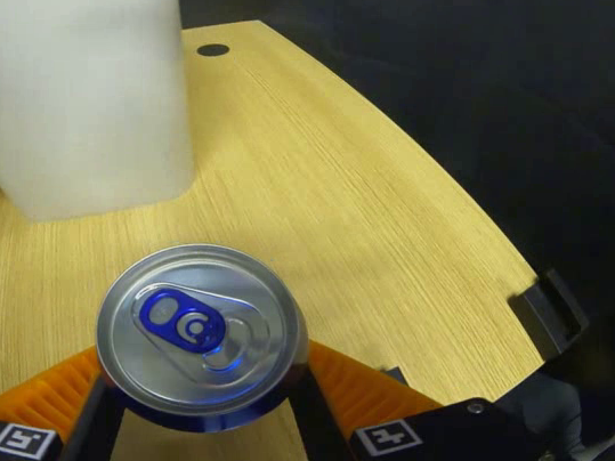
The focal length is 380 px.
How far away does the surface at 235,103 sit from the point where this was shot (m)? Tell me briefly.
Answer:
Somewhere near 0.376m.
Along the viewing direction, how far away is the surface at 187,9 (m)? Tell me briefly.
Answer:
0.499m.
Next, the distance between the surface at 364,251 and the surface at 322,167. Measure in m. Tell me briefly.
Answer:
0.102m
